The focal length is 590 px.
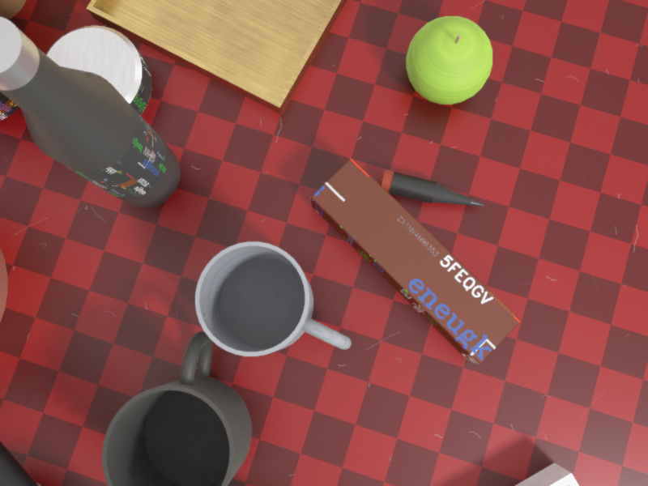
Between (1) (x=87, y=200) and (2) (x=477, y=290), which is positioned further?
(1) (x=87, y=200)

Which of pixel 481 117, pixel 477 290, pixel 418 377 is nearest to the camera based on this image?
pixel 477 290

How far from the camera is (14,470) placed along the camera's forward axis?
36.9 cm

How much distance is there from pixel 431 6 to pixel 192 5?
211mm

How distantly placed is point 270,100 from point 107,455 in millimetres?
297

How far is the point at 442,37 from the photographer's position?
1.491 ft

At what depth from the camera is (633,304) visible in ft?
1.59

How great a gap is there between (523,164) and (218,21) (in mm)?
293

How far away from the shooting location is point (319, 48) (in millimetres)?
520

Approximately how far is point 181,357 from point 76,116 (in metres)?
0.22

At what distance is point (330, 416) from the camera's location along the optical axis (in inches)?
18.73

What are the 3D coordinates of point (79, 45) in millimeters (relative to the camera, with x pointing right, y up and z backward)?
(-201, 162, -489)

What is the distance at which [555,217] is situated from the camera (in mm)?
495

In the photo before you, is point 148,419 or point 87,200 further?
point 87,200

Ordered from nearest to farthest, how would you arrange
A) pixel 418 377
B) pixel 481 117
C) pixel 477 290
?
1. pixel 477 290
2. pixel 418 377
3. pixel 481 117

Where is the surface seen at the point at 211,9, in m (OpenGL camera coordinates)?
(-0.100, 0.207, -0.526)

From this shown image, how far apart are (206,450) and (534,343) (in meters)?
0.28

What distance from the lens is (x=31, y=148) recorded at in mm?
513

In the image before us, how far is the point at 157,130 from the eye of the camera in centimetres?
51.3

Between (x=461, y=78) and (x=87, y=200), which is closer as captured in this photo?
(x=461, y=78)

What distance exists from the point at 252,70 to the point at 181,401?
285 millimetres

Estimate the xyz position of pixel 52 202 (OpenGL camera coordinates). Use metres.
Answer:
(-0.231, 0.034, -0.506)

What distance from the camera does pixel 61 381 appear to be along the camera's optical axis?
0.48 meters
